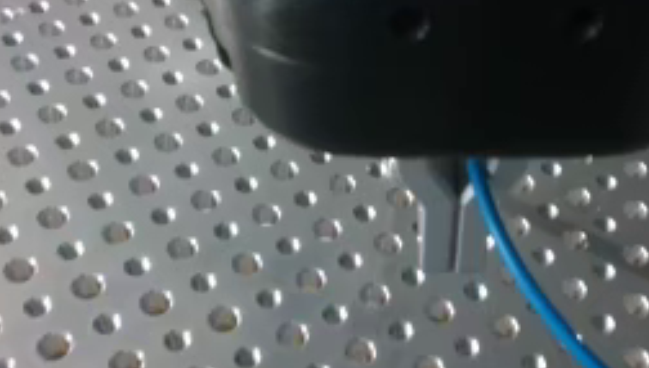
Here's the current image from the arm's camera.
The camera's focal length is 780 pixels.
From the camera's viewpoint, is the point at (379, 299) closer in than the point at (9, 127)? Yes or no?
Yes

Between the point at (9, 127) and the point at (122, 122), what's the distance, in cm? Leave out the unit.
3.6

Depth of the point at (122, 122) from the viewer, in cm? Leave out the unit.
27.5

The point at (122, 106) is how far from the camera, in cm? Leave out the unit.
27.9

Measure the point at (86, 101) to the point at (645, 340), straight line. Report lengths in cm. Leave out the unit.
20.2

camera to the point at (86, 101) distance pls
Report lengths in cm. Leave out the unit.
28.2

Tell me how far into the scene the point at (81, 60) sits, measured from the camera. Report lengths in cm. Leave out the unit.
29.3

